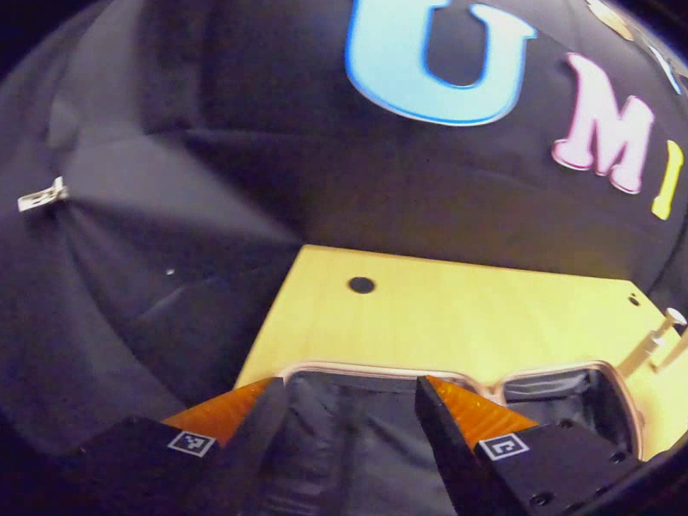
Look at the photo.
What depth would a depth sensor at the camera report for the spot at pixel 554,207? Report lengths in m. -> 0.456 metres
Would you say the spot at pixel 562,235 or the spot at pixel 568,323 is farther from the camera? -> the spot at pixel 562,235
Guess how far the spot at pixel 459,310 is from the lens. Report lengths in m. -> 0.461 metres
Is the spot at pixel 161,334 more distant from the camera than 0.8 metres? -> no
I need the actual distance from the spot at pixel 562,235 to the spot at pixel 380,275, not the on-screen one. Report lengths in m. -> 0.446 metres
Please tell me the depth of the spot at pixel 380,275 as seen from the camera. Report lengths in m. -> 0.539 metres
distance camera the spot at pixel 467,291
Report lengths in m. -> 0.513 metres
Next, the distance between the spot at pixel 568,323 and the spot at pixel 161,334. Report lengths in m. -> 0.819 metres
